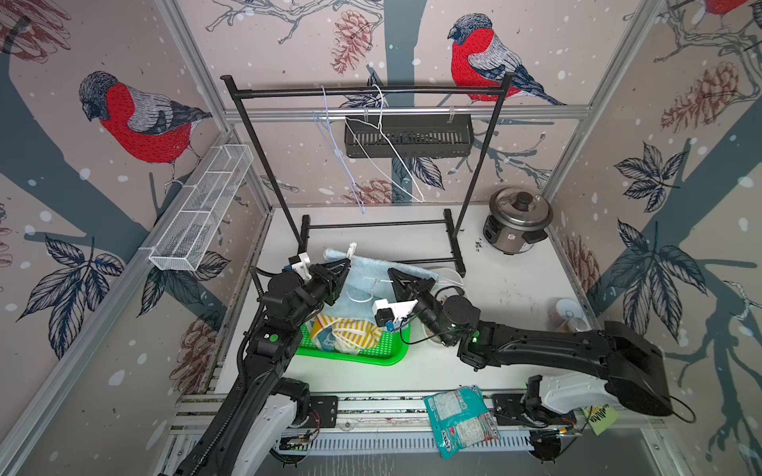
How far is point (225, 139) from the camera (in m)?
0.950
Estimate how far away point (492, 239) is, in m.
1.031
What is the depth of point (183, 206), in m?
0.738
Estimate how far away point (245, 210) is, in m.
1.140
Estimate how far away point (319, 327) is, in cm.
81.3
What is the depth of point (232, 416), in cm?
44.7
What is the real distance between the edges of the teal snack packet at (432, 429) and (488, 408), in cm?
14.8
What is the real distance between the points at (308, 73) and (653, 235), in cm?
103.9
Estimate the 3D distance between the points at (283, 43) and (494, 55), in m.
0.612
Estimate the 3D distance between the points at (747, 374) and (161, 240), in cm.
122.7
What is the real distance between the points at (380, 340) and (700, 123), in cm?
90.8
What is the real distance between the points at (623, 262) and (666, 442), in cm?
44.5
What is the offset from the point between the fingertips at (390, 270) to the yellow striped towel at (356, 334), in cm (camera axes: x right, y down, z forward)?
-9.5, 20.2, 13.4
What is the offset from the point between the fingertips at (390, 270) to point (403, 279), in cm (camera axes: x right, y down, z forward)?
3.2, 2.1, -0.6
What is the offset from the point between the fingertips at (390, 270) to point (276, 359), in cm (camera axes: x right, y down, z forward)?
-20.5, 13.6, -16.8
